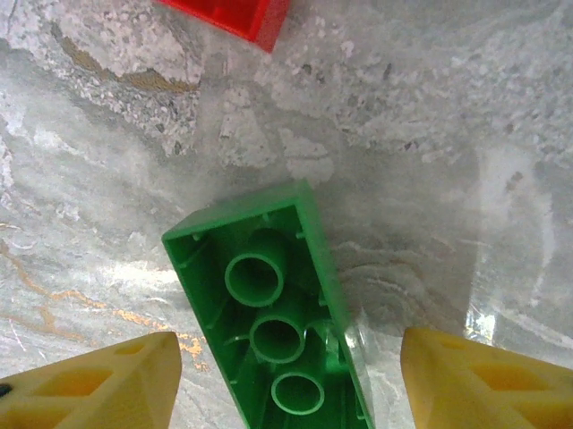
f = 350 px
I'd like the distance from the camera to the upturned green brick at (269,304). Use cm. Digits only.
7.8
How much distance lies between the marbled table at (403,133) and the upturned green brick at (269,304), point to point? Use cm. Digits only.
5.1
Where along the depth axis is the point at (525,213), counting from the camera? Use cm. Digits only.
8.6
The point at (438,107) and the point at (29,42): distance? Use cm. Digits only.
10.4
